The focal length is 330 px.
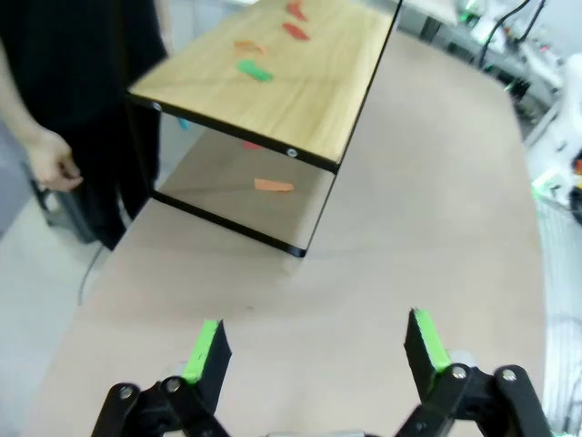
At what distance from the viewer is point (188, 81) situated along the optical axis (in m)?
0.273

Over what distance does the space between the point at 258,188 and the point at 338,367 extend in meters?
0.240

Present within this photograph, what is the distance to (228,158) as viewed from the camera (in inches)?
17.42

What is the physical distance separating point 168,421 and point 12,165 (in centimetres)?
164.4

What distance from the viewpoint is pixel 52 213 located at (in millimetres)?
1062

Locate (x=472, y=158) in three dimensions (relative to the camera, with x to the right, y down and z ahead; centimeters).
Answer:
(33.9, -12.1, 54.6)

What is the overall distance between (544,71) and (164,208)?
81.02 inches

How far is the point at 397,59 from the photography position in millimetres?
697

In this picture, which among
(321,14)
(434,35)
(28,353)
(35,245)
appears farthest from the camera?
(434,35)

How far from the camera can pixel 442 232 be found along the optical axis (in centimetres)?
43.7

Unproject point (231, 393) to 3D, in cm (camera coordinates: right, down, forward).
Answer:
(-5.8, 16.4, 28.5)

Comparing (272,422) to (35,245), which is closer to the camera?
(272,422)

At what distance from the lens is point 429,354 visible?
4.06 inches

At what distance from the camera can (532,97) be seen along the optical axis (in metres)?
2.498

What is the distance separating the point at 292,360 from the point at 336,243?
0.496 ft

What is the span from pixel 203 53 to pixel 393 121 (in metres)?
0.371

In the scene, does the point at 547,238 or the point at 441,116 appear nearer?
the point at 441,116

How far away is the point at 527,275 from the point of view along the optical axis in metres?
0.426

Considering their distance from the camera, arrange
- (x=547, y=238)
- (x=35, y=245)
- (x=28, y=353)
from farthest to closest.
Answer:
(x=35, y=245), (x=28, y=353), (x=547, y=238)

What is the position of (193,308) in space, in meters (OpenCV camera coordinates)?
(-0.102, 0.088, 0.325)

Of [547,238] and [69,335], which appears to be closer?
[69,335]

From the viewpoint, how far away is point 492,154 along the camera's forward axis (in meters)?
0.571

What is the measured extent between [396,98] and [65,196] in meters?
0.965
